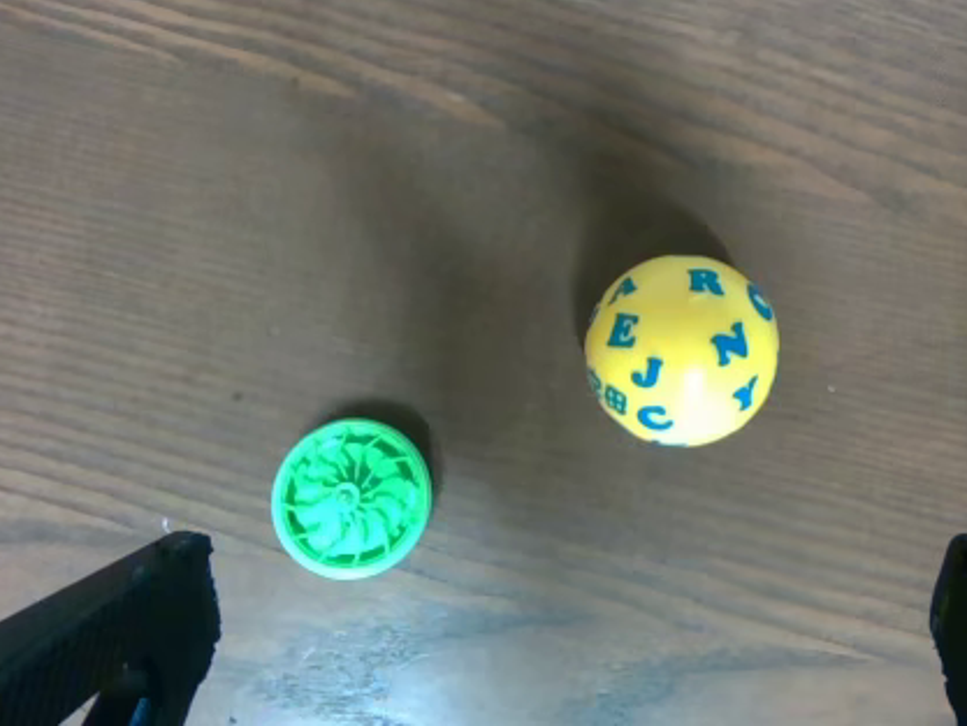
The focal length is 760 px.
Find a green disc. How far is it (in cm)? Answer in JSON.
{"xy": [351, 495], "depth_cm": 24.9}
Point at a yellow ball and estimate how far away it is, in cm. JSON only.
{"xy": [680, 339], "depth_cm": 23.2}
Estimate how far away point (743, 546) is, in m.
0.282
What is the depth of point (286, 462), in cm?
25.2
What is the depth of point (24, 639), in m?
0.066
